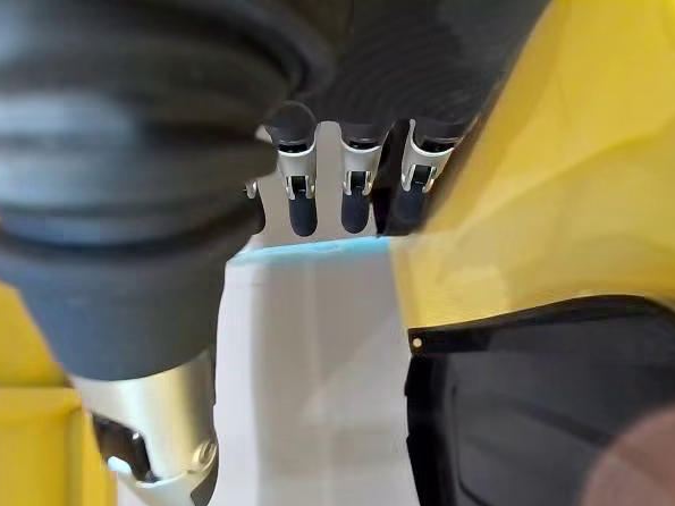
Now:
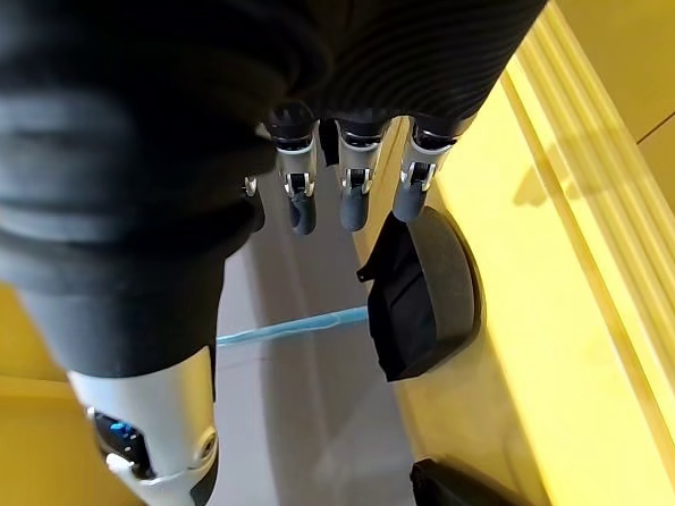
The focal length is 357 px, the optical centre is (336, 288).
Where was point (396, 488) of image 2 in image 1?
[392, 440]
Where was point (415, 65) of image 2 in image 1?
on the gripper
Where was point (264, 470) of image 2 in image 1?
[244, 407]
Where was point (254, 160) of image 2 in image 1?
on the gripper
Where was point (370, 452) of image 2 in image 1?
[369, 396]
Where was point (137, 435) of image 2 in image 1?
on the gripper
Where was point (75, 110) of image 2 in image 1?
on the gripper
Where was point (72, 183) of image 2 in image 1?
on the gripper
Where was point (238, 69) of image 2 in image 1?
on the gripper
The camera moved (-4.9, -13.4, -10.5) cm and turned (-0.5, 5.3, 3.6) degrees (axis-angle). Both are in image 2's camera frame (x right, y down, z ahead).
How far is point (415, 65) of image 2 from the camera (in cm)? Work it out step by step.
Same point in image 1: it moves with the camera, so can't triangulate
Depth ~ 7.5 cm
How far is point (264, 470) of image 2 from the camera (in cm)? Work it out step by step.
Same point in image 1: (244, 407)
Lens distortion: small
With the camera's turn undone = (244, 407) rotated by (0.5, -5.3, -3.6) degrees = (216, 414)
Disparity in y = 414 - 470 = -56 px
Pixels from centre = 414 - 288 = 126 px
Depth = (focal length * move down - pixels from centre * move ahead) / disparity = (357 * (-13.4) - 126 * (-10.5)) / (-56) = (-4783.8 - (-1323)) / (-56) = -3460.8 / (-56) = 61.8 cm
